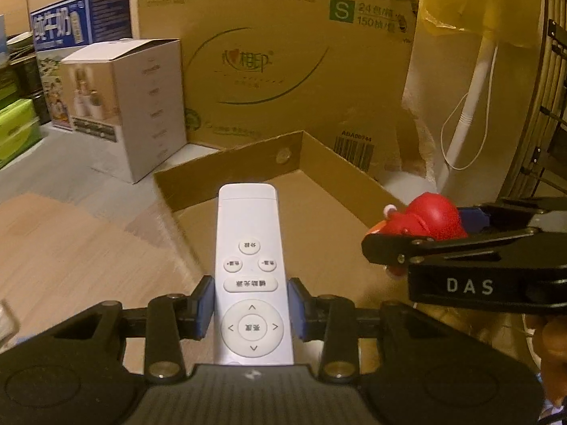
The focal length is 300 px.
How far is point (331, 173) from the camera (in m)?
0.375
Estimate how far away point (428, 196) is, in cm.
16.9
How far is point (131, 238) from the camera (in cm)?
32.6
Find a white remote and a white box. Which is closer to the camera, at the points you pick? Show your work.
White remote: pixel (250, 310), depth ~ 13.4 cm
White box: pixel (123, 88), depth ~ 32.0 cm
Depths: 13.4 < 32.0
Closer: white remote
